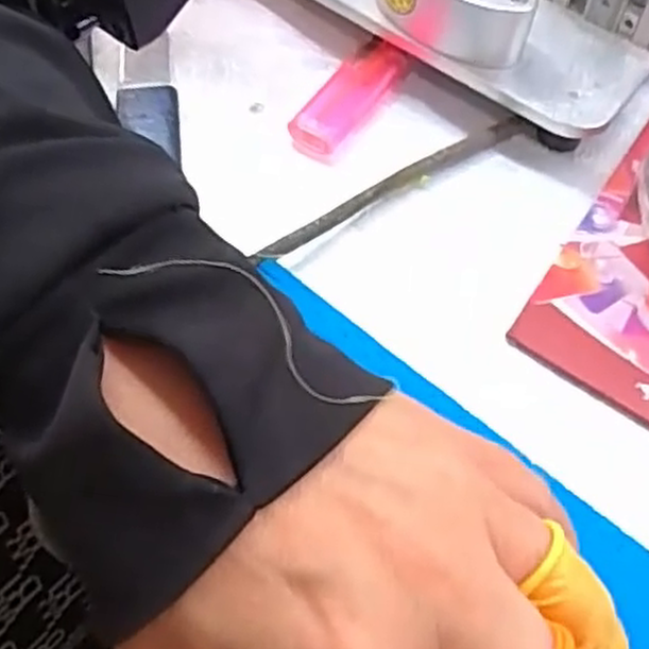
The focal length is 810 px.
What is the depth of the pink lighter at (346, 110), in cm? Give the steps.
Edges: (396, 49), (301, 154)
True span ≈ 5.1 cm
Span in pixels = √((396 − 301)² + (154 − 49)²) = 142 px
Distance from the camera = focal length × true span / span in pixels = 810 × 5.1 / 142 = 29.1 cm
